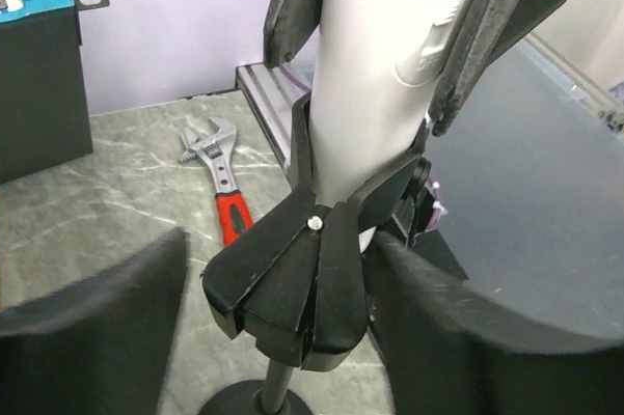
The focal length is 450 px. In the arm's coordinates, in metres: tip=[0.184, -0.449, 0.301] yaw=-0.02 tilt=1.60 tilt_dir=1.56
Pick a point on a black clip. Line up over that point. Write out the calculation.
Black clip: at (295, 277)
Going straight down, the gripper lands at: (279, 239)
Gap right in the image ~ 0.004 m
Gap up in the image ~ -0.030 m
Image right, in the arm's axes = (cos(yaw), sin(yaw)) = (cos(-0.02), sin(-0.02)) = (1.000, -0.020)
Image up, in the arm's axes = (-sin(yaw), cos(yaw)) = (0.020, 1.000)
Move = gap right * image right + gap up * image up = 0.004 * (1.000, -0.020) + (-0.030) * (0.020, 1.000) = (0.003, -0.030) m
New position = tip + move = (0.184, -0.449) + (0.003, -0.030) = (0.187, -0.479) m
Length of the move = sqrt(0.003**2 + (-0.030)**2) = 0.030 m
Already lined up (within 0.02 m)? 0.030 >= 0.02, so no
